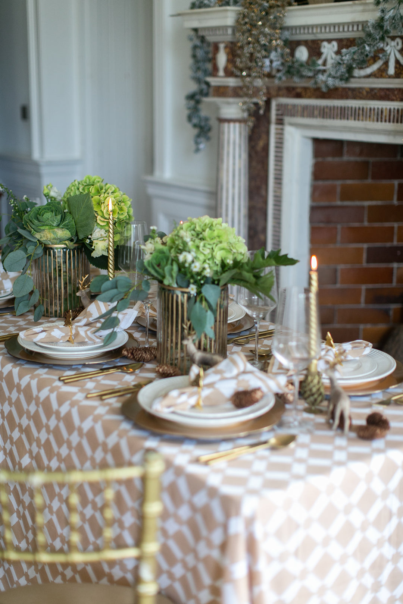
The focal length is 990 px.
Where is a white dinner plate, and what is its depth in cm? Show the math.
Location: (203, 413)
Endpoints: (137, 396), (269, 409)
Span in the image = sqrt((269 - 137)**2 + (409 - 396)**2) = 133 px
Physical span ~ 27.0 cm
Distance from the camera = focal length * physical span / span in the image = 990 * 27.0 / 133 = 201.0 cm
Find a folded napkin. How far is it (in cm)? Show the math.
Location: (220, 384)
Endpoints: (152, 404), (285, 376)
Span in the image = sqrt((285 - 152)**2 + (404 - 376)**2) = 136 px
Physical span ~ 28.6 cm
Distance from the camera = focal length * physical span / span in the image = 990 * 28.6 / 136 = 208.2 cm
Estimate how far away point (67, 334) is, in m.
2.50
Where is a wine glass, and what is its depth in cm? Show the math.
Location: (296, 342)
Endpoints: (295, 430), (296, 286)
Span in the image = sqrt((296 - 295)**2 + (430 - 286)**2) = 144 px
Physical span ~ 29.5 cm
Distance from the camera = focal length * physical span / span in the image = 990 * 29.5 / 144 = 202.8 cm
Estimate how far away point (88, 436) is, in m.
2.10
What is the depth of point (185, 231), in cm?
222.6
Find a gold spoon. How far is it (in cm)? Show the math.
Location: (252, 448)
Endpoints: (197, 460), (295, 437)
Span in the image = sqrt((295 - 197)**2 + (460 - 437)**2) = 101 px
Physical span ~ 19.6 cm
Distance from the camera = focal length * physical span / span in the image = 990 * 19.6 / 101 = 192.1 cm
